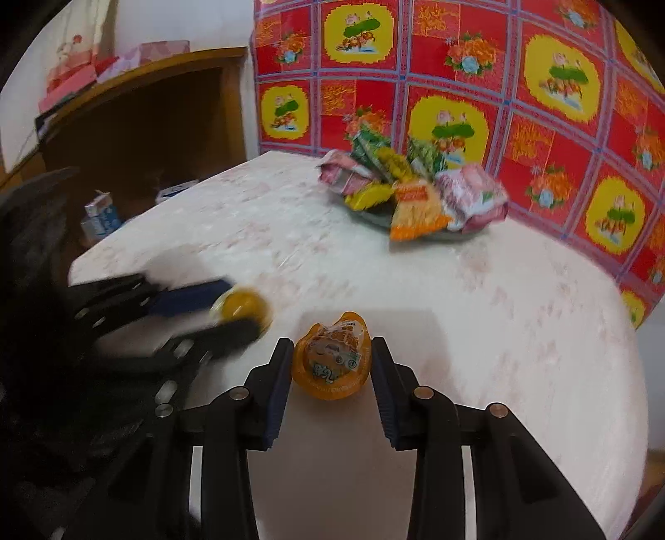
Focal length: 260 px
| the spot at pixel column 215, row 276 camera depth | 18.7cm |
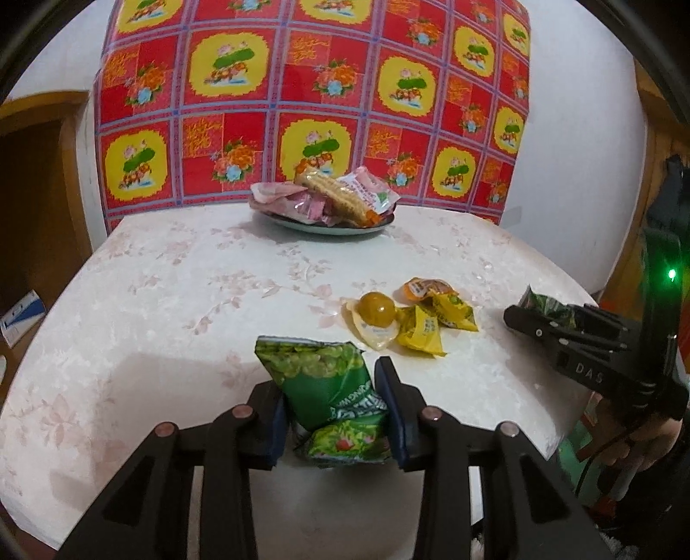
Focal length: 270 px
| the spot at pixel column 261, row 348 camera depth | 9.2cm |
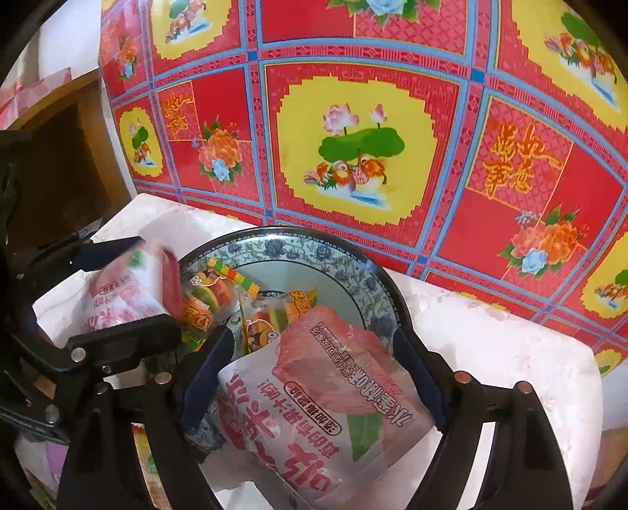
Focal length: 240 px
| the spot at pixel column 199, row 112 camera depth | 17.3cm |
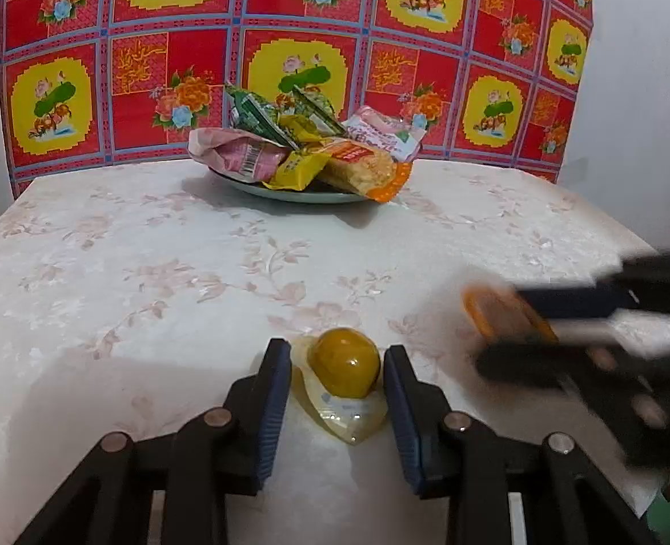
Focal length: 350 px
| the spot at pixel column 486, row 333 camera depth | 13.4cm |
